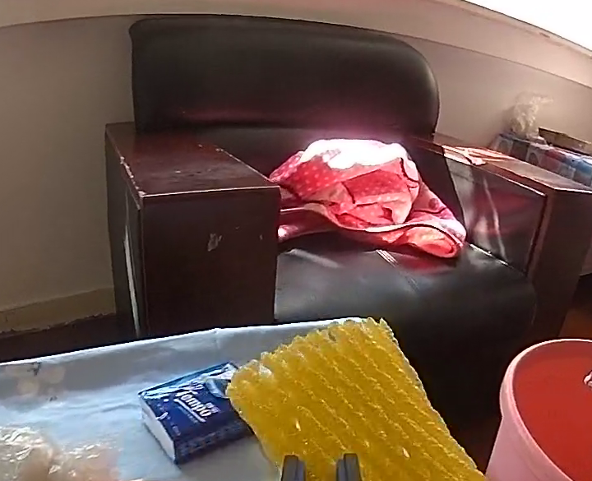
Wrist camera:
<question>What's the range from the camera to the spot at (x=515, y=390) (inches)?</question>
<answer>around 13.7 inches</answer>
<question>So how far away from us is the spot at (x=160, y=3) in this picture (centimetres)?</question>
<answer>around 111.4 centimetres</answer>
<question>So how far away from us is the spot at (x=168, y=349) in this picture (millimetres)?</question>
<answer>around 387 millimetres</answer>
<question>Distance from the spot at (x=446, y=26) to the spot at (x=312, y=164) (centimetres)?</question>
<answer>around 89.3 centimetres</answer>
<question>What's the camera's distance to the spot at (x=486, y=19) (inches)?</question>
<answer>around 60.9 inches</answer>
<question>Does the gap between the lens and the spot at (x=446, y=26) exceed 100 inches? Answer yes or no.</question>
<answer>no</answer>
